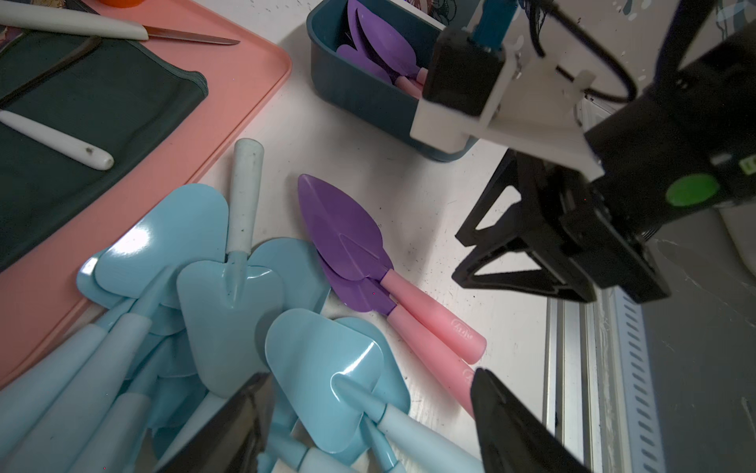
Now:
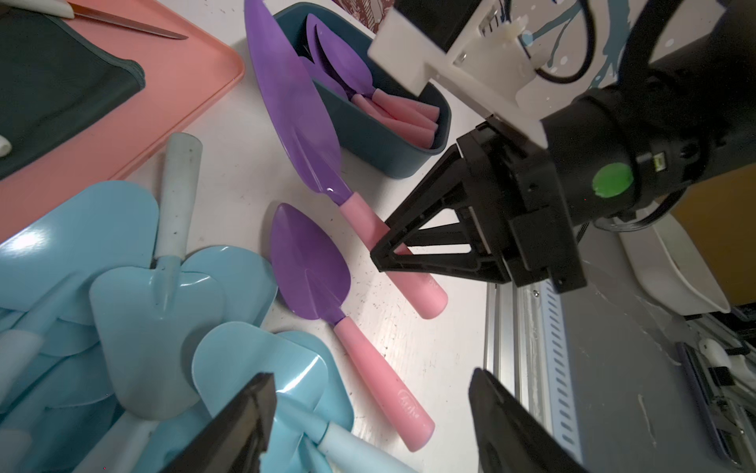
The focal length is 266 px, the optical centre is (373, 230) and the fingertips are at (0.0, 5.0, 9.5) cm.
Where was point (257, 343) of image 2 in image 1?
[318, 328]
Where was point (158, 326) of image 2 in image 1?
[231, 314]
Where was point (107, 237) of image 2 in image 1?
[189, 234]
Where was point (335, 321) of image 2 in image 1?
[387, 312]
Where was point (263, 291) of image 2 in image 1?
[320, 280]
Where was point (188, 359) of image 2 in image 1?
[261, 341]
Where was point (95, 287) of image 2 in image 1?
[180, 280]
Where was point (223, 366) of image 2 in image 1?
[290, 350]
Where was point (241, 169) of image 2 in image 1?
[293, 164]
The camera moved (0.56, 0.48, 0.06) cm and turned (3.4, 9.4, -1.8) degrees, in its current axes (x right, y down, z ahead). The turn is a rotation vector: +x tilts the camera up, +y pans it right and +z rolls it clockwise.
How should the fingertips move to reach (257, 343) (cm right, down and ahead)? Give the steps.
In image 1: (318, 328)
Lens distortion: small
With the camera's turn undone = (318, 328) rotated by (-3.4, -9.4, 1.8) degrees = (265, 349)
Disparity in x = 265 - 257 = 8 px, too small to triangulate
Depth ≈ 18.1 cm
Right of the camera ≈ -7.9 cm
Down from the camera ≈ 7.2 cm
Offset = (right, down, depth) - fingertips = (-7.9, 7.2, 18.1) - (0.0, 5.0, 9.5) = (-7.9, 2.2, 8.6) cm
Between the fingers? no
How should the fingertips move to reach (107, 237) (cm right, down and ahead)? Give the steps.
In image 1: (189, 234)
Lens distortion: small
With the camera's turn undone = (189, 234) rotated by (-3.4, -9.4, 1.8) degrees = (115, 244)
Disparity in x = 115 - 107 = 8 px, too small to triangulate
Depth ≈ 17.8 cm
Right of the camera = (x - centre x) * depth / focal length = (107 - 373) * 17.8 / 266 = -17.8 cm
Down from the camera = (y - centre y) * depth / focal length = (237 - 230) * 17.8 / 266 = 0.5 cm
Offset = (right, down, depth) - fingertips = (-17.8, 0.5, 17.8) - (0.0, 5.0, 9.5) = (-17.8, -4.5, 8.3) cm
Between the fingers? no
